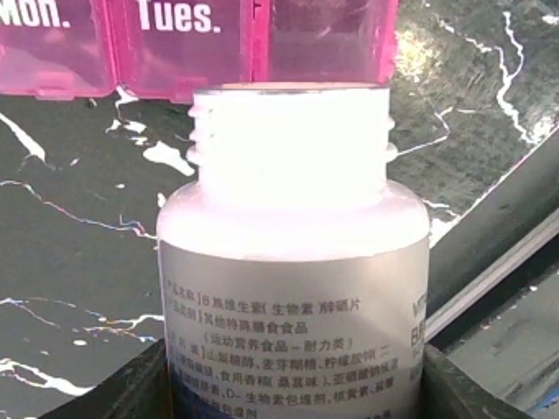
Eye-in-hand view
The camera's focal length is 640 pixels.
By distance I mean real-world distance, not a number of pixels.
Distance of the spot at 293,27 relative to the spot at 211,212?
4.9 centimetres
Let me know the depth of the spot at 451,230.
21.9 centimetres
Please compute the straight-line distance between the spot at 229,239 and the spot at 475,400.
4.7 centimetres
